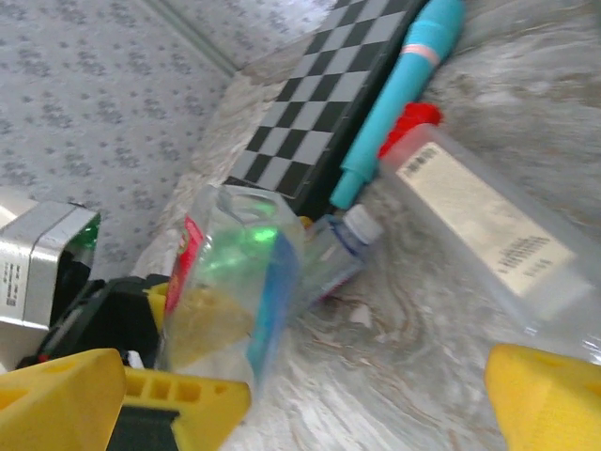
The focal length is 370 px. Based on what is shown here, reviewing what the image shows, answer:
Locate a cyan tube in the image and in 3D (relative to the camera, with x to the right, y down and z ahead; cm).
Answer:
(412, 69), at (10.8, -15.2, 35.6)

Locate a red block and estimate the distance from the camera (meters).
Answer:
[408, 118], 0.344 meters

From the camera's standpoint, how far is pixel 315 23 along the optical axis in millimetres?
627

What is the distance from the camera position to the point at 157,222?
2.453 ft

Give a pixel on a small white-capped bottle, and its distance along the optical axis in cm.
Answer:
(343, 241), 29.6 cm

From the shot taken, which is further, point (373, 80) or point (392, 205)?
point (373, 80)

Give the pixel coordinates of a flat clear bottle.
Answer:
(478, 236)

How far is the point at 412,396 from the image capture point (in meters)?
0.251

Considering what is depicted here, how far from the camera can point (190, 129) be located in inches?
30.96

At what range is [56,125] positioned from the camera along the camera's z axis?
62.6 centimetres

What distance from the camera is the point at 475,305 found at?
0.822ft

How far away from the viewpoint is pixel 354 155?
358 millimetres

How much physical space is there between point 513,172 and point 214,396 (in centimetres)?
25.7

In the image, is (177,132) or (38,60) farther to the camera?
(177,132)

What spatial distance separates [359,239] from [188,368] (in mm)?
174

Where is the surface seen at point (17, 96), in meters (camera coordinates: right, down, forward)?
(-0.460, -0.210, 0.588)

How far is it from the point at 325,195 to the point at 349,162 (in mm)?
41

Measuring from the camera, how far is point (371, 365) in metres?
0.282

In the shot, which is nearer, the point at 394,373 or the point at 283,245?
the point at 283,245

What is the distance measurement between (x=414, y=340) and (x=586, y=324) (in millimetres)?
119

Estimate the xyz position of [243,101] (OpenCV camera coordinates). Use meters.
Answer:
(-0.110, -0.236, 0.691)
